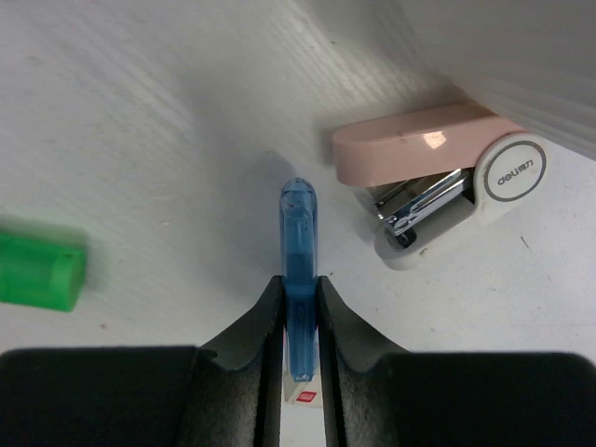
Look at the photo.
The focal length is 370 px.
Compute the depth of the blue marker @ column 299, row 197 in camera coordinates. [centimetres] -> That's 12.5 cm.
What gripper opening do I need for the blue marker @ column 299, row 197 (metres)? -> 0.012 m
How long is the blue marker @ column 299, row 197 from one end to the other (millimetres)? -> Roughly 74 mm.
